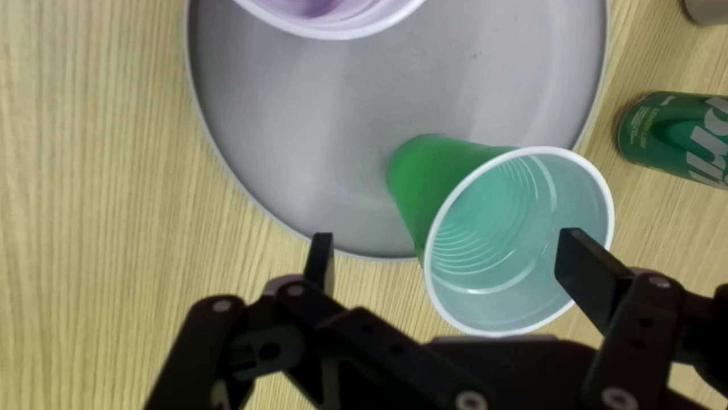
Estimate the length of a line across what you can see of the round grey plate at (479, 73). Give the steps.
Physical size ≈ 25.6 cm
Opposite edges: (208, 129), (582, 129)
Apparent size = 582 - 208 = 374 px
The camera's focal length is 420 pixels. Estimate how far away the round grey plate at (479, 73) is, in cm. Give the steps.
Distance from the camera = focal length · physical size / apparent size = 420 · 25.6 / 374 = 28.7 cm
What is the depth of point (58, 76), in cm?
23.0
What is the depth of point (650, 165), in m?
0.309
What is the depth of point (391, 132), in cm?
27.8
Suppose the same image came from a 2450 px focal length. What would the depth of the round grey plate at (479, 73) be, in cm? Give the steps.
Distance from the camera = focal length · physical size / apparent size = 2450 · 25.6 / 374 = 167.7 cm
